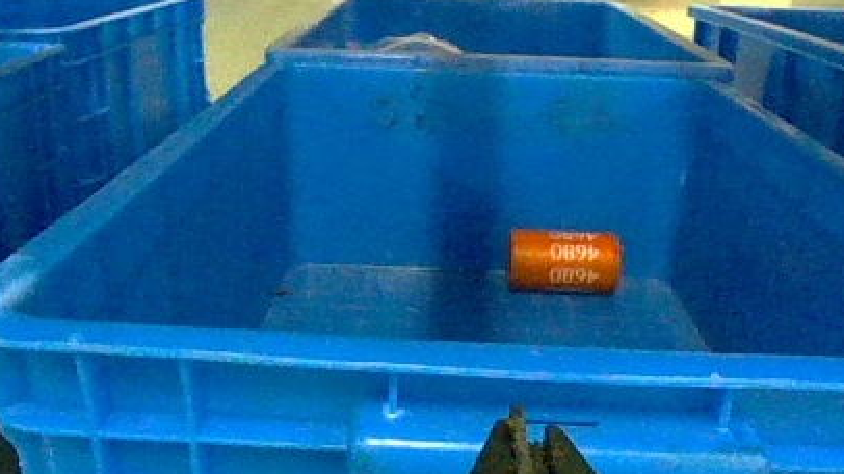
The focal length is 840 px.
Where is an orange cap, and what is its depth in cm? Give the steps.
Pixel: (549, 260)
Endpoints: (510, 259), (620, 264)
Apparent size = sqrt((620 - 510)^2 + (264 - 259)^2) = 110 px
Physical size ≈ 7.8 cm
Depth = focal length * physical size / apparent size = 840 * 7.8 / 110 = 59.6 cm
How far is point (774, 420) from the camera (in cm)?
20.6
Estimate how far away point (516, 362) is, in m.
0.198
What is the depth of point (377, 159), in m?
0.611
